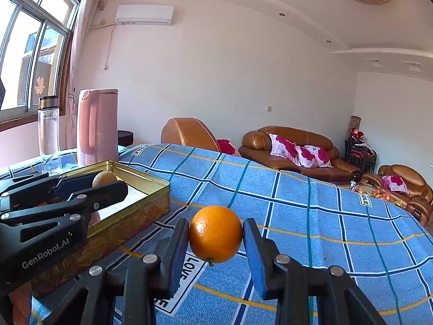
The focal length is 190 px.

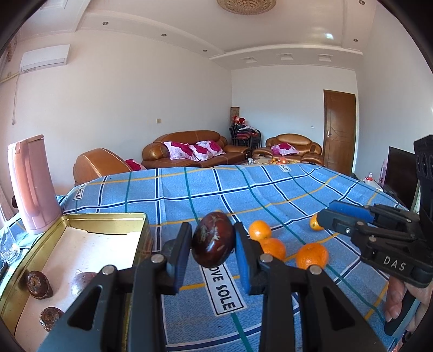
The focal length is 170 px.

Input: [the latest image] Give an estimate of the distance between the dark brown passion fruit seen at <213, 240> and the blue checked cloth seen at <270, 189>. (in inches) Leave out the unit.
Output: 14.1
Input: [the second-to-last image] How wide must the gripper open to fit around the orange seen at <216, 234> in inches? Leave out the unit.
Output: 1.4
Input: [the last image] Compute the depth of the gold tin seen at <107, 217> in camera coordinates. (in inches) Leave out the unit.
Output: 9.7
